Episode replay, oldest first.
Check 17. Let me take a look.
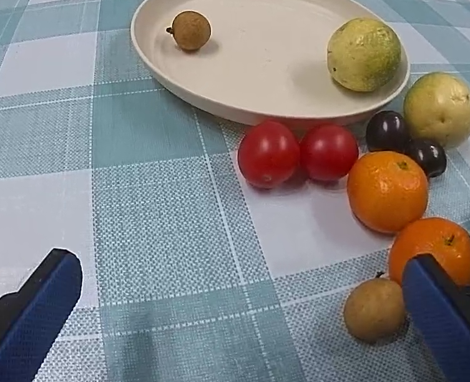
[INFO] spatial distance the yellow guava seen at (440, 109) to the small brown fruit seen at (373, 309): 12.2 cm
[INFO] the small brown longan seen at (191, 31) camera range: 23.6 cm
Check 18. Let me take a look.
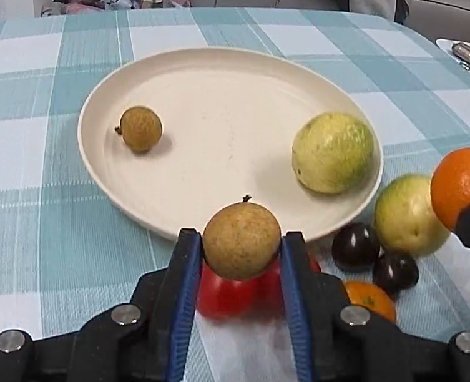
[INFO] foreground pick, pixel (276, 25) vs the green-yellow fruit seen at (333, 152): the green-yellow fruit seen at (333, 152)
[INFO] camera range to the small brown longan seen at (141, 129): 22.6 cm
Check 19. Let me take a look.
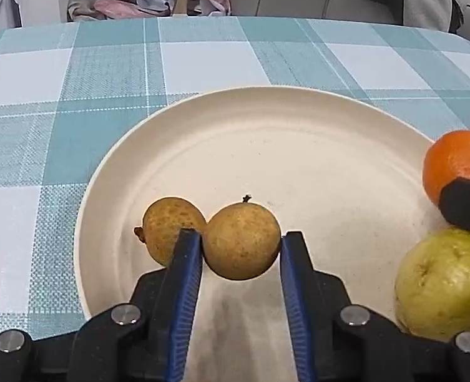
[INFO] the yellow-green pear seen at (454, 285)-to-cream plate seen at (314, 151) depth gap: 9.9 cm
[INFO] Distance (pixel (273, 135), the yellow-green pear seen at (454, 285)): 13.3 cm
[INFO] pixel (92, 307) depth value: 12.0 cm
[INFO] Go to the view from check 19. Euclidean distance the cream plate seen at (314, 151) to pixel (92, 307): 14.6 cm
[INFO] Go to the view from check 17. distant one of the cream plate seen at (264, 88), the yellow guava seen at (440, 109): the cream plate
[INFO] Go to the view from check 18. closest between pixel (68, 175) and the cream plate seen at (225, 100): pixel (68, 175)
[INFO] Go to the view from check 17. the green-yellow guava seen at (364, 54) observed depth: 21.1 cm
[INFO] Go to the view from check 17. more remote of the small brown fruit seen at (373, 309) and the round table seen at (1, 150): the round table
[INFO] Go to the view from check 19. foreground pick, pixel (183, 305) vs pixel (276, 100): pixel (183, 305)
